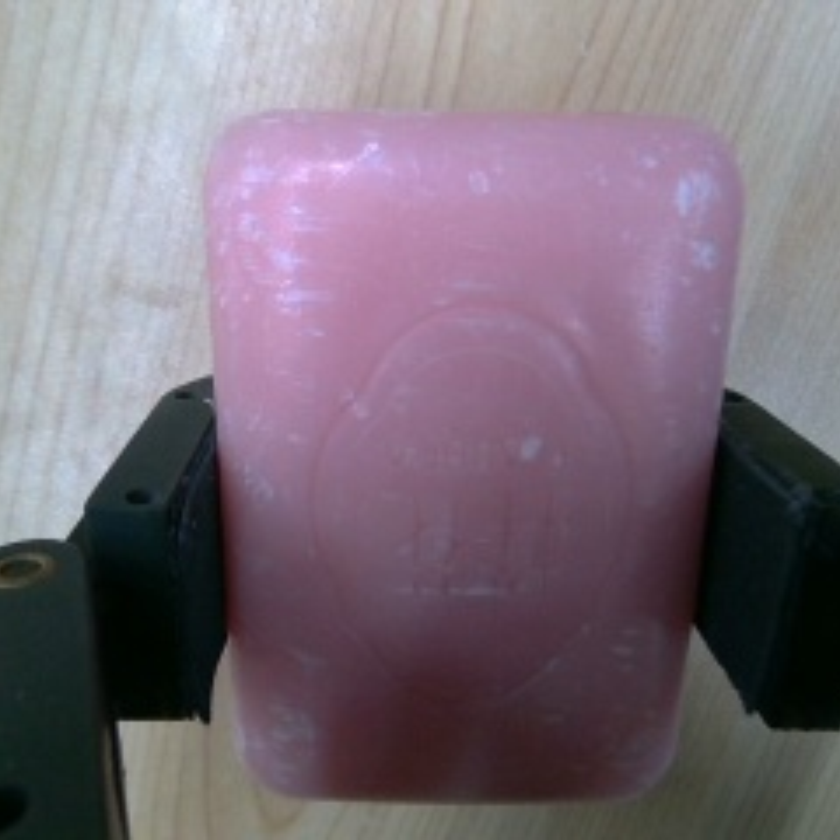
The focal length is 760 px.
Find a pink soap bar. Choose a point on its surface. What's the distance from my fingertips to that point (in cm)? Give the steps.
Where the fingertips would meet: at (440, 463), depth ≈ 11.2 cm
Pink soap bar: at (470, 264), depth ≈ 7.3 cm
Ahead = object depth − fingertip depth = 7.3 − 11.2 = -3.9 cm
Right of the fingertips ≈ -0.1 cm
Down from the fingertips ≈ -2.1 cm
Straight-line distance = √(ahead² + right² + down²) = √((-3.9)² + (-0.1)² + (-2.1)²) = 4.4 cm
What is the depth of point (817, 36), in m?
0.110
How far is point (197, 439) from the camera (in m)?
0.084
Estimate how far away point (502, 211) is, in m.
0.072
